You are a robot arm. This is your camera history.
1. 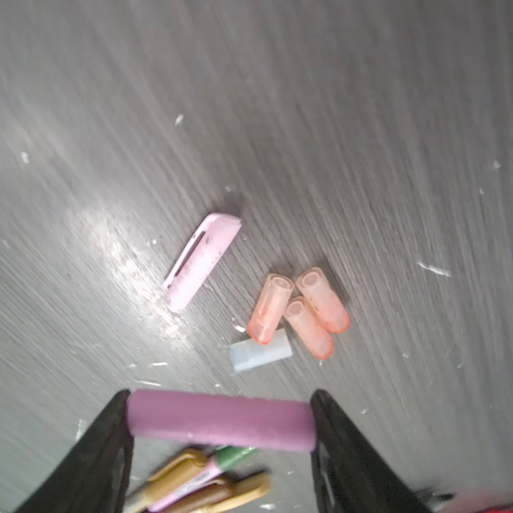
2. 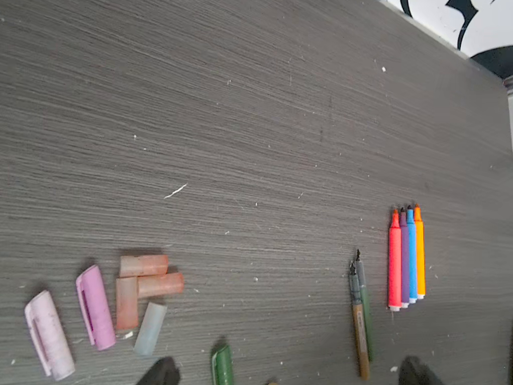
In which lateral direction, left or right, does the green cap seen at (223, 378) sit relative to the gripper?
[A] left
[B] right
A
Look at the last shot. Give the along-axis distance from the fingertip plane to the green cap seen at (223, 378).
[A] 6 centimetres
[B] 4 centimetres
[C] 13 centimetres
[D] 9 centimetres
C
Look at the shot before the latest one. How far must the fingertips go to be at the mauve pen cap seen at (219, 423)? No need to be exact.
1 centimetre.
